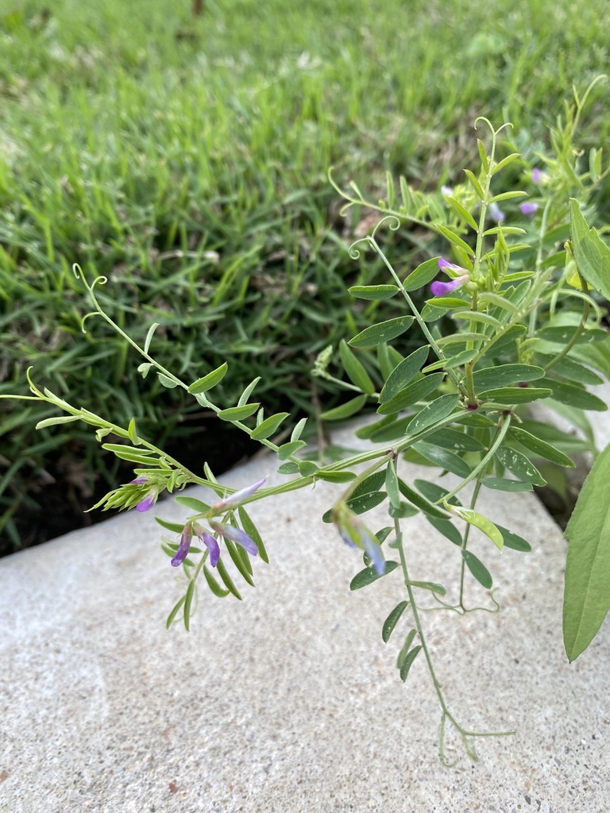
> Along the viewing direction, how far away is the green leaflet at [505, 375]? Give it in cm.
27.2
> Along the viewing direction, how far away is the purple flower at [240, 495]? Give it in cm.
24.4
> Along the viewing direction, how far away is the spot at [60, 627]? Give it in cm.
34.1
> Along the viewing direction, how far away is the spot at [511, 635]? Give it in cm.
32.2
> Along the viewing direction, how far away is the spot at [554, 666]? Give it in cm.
31.2
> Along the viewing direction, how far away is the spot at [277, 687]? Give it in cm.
31.4
